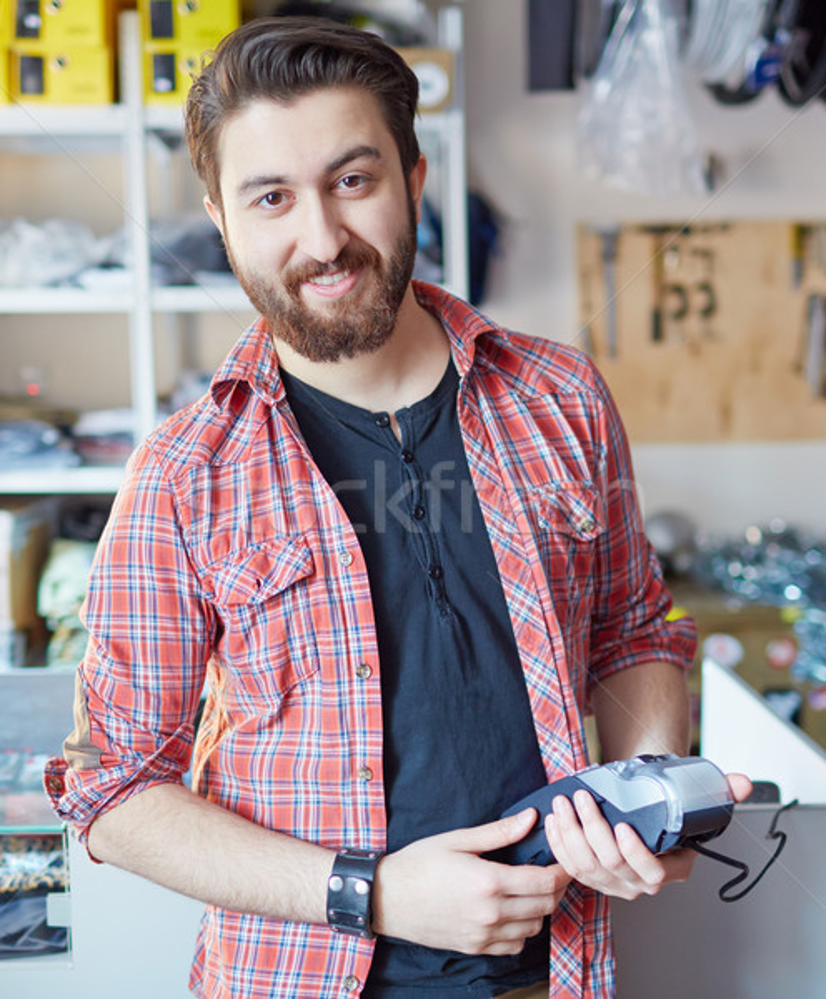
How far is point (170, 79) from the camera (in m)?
2.375
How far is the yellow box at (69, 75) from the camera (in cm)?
237.9
